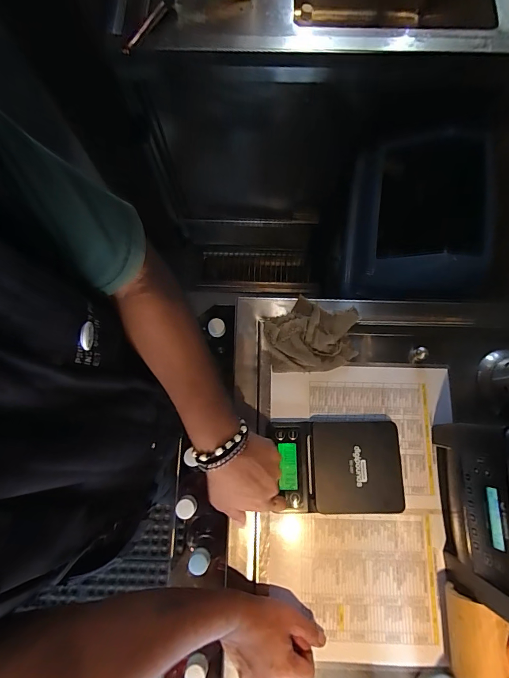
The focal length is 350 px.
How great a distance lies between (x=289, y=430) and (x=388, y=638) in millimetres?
304

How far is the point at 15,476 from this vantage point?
233mm

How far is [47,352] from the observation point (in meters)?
0.259

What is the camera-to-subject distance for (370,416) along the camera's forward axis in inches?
21.24

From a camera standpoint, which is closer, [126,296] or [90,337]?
[90,337]

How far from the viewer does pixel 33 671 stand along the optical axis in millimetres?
255

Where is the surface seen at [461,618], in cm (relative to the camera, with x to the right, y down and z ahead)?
(25.7, 34.9, 43.2)

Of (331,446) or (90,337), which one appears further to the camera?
(331,446)

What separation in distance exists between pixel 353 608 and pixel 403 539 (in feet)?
0.382

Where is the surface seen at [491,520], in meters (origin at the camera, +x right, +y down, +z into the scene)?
(0.276, 0.212, 0.404)

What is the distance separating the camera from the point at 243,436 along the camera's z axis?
40.1 cm

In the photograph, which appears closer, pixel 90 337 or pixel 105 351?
pixel 90 337

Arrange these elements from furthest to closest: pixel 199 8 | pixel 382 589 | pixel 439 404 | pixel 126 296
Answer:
pixel 199 8 → pixel 439 404 → pixel 382 589 → pixel 126 296

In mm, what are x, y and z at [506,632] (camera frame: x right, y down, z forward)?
(298, 348, 410)

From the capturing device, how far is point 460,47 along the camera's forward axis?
28.26 inches

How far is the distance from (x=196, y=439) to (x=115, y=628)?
0.179 m

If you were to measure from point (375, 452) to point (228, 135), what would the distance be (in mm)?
1293

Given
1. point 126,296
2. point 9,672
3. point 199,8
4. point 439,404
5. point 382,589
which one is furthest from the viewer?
point 199,8

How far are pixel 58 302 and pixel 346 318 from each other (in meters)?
0.414

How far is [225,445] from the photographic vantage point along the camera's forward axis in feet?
1.271

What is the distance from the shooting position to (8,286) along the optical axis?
228mm

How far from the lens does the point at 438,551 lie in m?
0.497

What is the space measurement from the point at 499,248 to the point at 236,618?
907 mm
